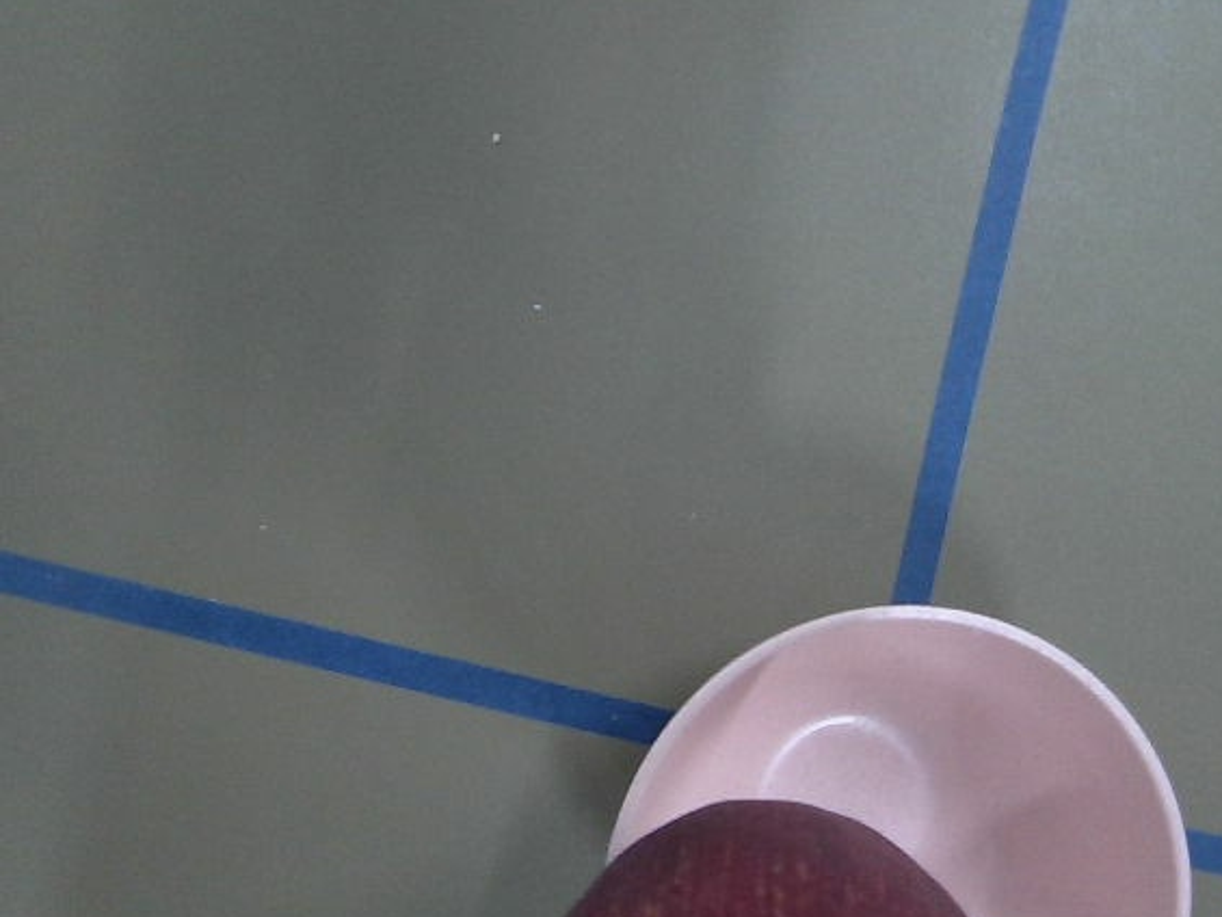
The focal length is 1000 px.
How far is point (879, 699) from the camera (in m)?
0.241
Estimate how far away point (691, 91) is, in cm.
25.6
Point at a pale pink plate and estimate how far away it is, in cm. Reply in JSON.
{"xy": [939, 725], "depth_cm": 23.9}
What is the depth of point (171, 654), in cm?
24.8
